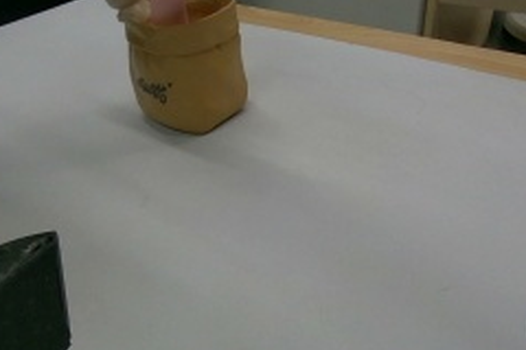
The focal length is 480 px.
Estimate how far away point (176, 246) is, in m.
0.25
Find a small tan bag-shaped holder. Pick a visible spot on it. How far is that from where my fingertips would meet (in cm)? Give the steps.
Where the fingertips would meet: at (293, 243), depth ≈ 11.2 cm
Small tan bag-shaped holder: at (187, 60), depth ≈ 29.9 cm
Forward = object depth - fingertip depth = 29.9 - 11.2 = 18.7 cm
Right of the fingertips ≈ -5.2 cm
Down from the fingertips ≈ -10.5 cm
Distance = √(forward² + right² + down²) = √(18.7² + (-5.2)² + (-10.5)²) = 22.1 cm
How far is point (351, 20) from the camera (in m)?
1.51
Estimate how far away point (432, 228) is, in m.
0.24
